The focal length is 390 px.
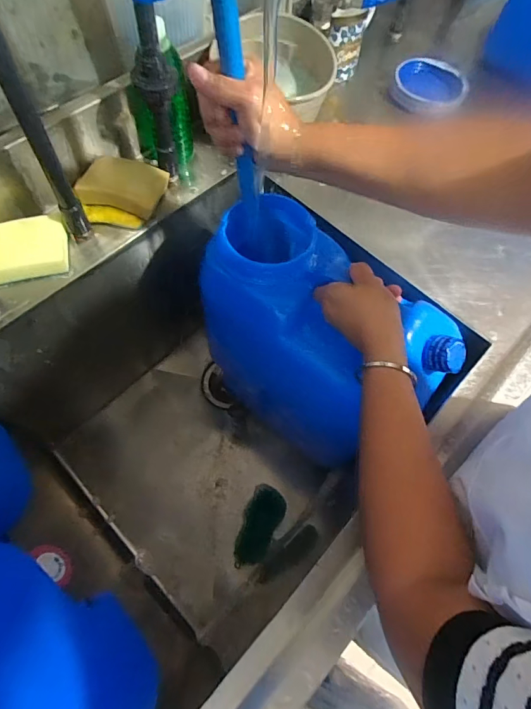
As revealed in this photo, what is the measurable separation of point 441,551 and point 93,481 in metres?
0.620

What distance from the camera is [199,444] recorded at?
75.4 centimetres

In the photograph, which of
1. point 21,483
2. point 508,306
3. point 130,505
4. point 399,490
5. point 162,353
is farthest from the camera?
point 162,353

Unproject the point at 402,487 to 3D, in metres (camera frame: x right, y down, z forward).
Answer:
(0.105, 0.102, 0.303)

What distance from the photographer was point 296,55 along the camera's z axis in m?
0.583

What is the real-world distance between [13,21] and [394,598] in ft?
2.383

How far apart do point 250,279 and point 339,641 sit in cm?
36.2

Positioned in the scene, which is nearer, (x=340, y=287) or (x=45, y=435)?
(x=340, y=287)

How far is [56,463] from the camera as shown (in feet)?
2.366

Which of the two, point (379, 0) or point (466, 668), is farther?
point (379, 0)

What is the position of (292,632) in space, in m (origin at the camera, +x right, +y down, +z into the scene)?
(0.023, 0.244, 0.347)

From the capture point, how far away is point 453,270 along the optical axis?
531 mm

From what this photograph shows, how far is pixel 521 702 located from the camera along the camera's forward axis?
16.4cm

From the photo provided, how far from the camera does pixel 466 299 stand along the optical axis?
0.513m

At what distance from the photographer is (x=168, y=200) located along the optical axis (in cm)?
55.0

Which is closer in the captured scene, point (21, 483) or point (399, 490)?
point (399, 490)

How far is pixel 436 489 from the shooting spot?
0.993 feet

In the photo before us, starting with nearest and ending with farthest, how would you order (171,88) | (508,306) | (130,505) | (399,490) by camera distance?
(399,490)
(171,88)
(508,306)
(130,505)

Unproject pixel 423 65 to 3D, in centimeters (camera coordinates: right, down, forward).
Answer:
(26.8, -49.2, 66.7)

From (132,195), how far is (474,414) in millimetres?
487

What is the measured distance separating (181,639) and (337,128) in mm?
705

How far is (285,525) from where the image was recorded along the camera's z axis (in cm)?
72.1

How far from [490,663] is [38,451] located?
747 mm
